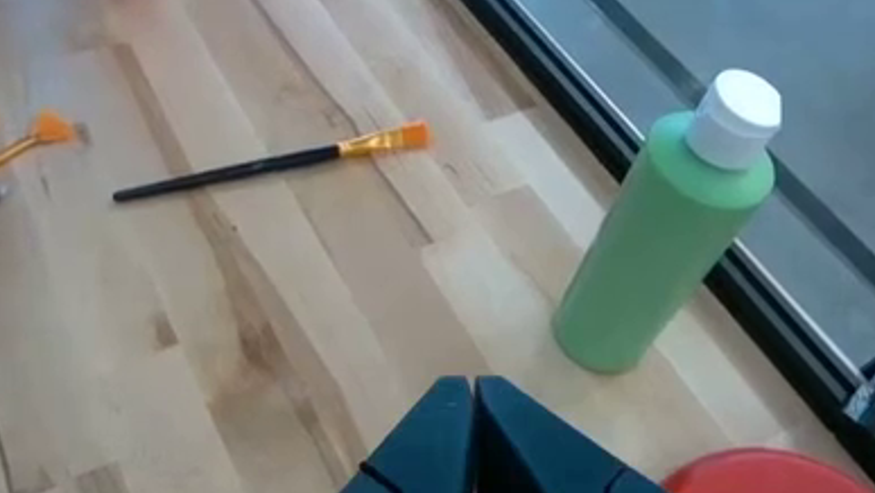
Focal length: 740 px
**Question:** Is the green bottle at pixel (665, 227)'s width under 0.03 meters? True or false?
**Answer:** false

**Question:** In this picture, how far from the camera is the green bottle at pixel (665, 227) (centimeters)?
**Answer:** 28.4

